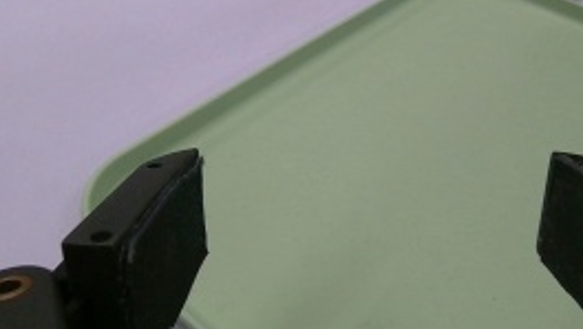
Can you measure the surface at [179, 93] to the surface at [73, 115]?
I get 5.6 centimeters.
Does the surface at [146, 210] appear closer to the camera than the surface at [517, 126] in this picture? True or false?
True.
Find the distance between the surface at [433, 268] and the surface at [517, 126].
About 12.0 centimeters.
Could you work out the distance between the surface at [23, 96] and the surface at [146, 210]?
~23.1 centimeters
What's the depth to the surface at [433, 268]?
It's about 20.3 centimeters away.
